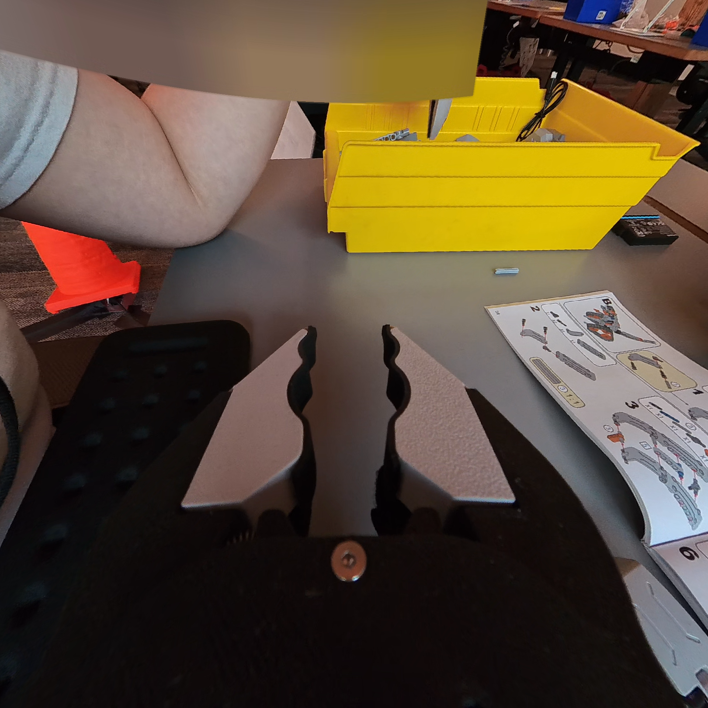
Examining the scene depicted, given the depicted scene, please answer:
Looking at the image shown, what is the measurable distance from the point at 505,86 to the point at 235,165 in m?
0.340

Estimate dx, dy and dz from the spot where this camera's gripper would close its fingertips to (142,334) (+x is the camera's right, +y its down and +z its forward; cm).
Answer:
(-14.5, -0.1, 5.3)

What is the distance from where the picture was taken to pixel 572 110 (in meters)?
0.345

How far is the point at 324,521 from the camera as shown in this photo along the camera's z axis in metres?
0.157

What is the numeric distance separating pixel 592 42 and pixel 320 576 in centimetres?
300.8

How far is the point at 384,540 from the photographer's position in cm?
5.3

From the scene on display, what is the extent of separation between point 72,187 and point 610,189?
421 mm

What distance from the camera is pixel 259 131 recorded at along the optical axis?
0.248m

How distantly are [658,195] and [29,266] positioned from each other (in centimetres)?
207.3

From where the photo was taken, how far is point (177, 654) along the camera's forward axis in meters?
0.041

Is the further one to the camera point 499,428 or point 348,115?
point 348,115

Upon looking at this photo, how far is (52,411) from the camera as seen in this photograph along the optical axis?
0.283m

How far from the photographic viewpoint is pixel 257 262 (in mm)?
290

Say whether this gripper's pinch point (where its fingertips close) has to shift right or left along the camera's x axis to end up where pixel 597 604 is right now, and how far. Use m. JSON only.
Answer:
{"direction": "right", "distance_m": 0.041}

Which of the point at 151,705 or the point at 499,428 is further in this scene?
the point at 499,428

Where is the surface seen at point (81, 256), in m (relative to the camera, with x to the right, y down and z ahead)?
(-0.946, -0.337, 1.031)

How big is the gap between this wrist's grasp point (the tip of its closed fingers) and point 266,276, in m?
0.160

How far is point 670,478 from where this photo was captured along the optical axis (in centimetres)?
15.9

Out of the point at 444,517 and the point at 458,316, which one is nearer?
the point at 444,517

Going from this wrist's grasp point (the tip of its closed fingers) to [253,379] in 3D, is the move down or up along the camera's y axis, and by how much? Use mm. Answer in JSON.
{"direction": "down", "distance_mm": 22}

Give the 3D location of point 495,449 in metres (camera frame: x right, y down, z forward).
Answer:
(0.035, 0.024, 0.074)

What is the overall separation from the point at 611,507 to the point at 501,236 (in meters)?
0.242

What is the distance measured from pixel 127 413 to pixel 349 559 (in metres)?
0.173

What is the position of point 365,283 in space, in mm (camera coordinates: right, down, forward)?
(11, -66, 276)

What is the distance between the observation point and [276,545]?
0.171 ft

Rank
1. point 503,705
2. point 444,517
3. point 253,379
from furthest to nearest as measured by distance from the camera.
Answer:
point 253,379 → point 444,517 → point 503,705

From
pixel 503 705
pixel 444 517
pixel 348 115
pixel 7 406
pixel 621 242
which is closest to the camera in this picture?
pixel 503 705
